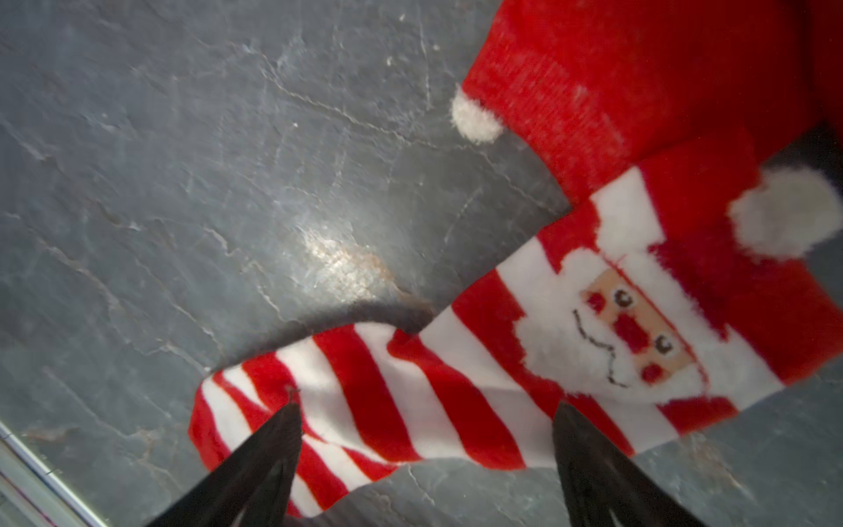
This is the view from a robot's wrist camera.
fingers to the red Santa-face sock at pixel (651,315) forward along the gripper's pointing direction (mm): 8
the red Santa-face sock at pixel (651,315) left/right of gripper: right
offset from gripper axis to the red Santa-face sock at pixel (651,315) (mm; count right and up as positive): [66, 35]
